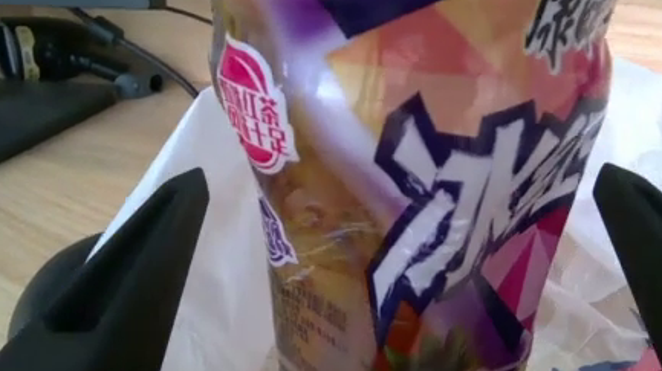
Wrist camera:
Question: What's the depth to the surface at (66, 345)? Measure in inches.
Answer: The surface at (66, 345) sits about 2.9 in away.

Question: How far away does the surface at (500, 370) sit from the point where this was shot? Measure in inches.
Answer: The depth is 3.5 in.

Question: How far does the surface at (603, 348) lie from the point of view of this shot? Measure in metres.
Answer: 0.185 m, roughly.

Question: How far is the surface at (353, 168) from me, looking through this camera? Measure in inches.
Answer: The surface at (353, 168) sits about 2.5 in away.

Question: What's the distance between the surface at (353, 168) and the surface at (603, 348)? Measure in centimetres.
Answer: Estimated: 17.3 cm.

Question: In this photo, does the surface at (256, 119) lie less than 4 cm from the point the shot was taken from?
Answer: No

